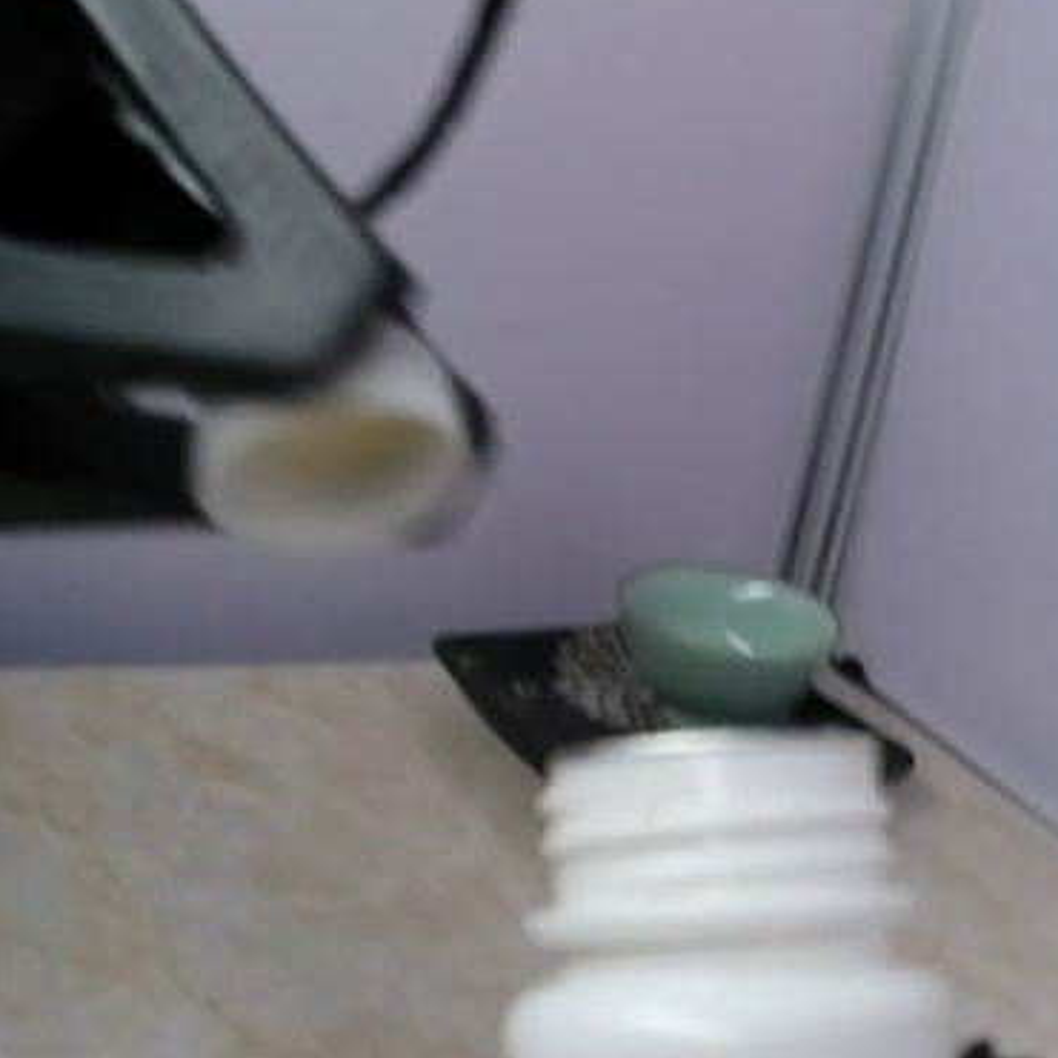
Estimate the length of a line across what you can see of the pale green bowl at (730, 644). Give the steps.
Actual span ~ 10.6 cm
Edges: (627, 644), (833, 644)
Span in pixels = 833 - 627 = 206 px
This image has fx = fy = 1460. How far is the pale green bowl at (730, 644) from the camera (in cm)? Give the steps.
Depth = focal length * actual span / span in pixels = 1460 * 10.6 / 206 = 75.1 cm
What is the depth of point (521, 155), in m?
0.78
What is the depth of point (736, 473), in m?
0.94
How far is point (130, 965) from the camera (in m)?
0.47
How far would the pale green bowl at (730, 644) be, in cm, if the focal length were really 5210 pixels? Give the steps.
Depth = focal length * actual span / span in pixels = 5210 * 10.6 / 206 = 268.1 cm
